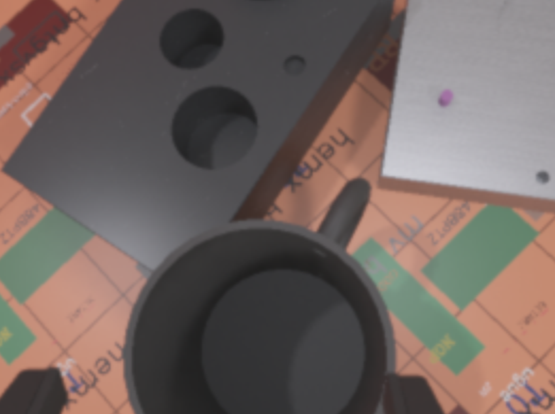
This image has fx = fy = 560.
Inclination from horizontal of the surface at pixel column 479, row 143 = 0 degrees
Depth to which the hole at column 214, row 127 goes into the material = 3 cm
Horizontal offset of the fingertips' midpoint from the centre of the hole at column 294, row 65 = 14 cm
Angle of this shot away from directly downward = 15 degrees
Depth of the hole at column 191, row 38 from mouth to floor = 3 cm
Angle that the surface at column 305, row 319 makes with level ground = 0 degrees
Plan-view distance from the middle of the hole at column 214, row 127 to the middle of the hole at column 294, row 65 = 5 cm
